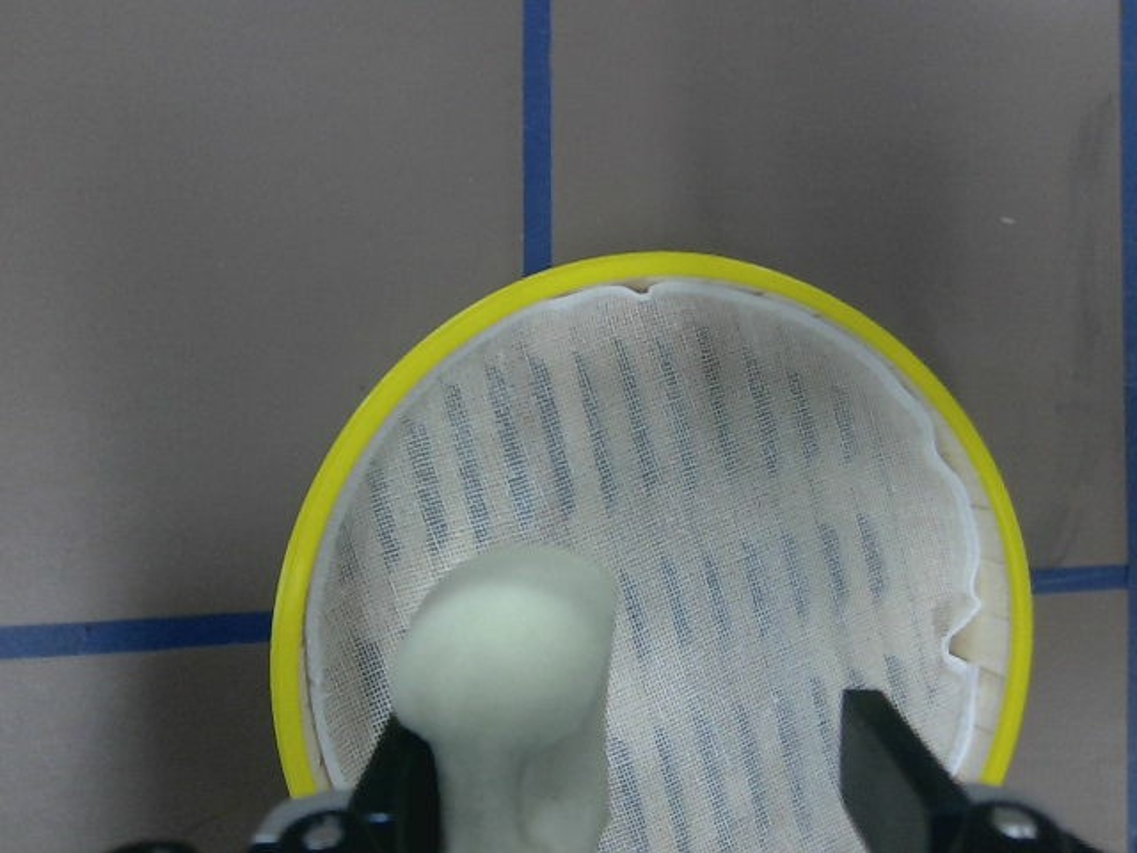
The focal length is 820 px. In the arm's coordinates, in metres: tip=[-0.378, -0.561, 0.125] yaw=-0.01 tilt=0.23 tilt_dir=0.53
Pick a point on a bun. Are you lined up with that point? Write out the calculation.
Bun: at (512, 683)
Where the gripper would land: (614, 695)
Error right in the image ≈ -0.023 m
Error up in the image ≈ 0.008 m
Image right, in the arm's axes = (cos(yaw), sin(yaw)) = (cos(-0.01), sin(-0.01)) = (1.000, -0.010)
Image up, in the arm's axes = (-sin(yaw), cos(yaw)) = (0.010, 1.000)
Move = error right × image right + error up × image up = -0.023 × (1.000, -0.010) + 0.008 × (0.010, 1.000) = (-0.023, 0.008) m
New position = tip + move = (-0.378, -0.561) + (-0.023, 0.008) = (-0.401, -0.553) m
Distance to move = √((-0.023)² + 0.008²) = 0.024 m
Lined up (within 0.02 m)? 0.024 ≥ 0.02, so no
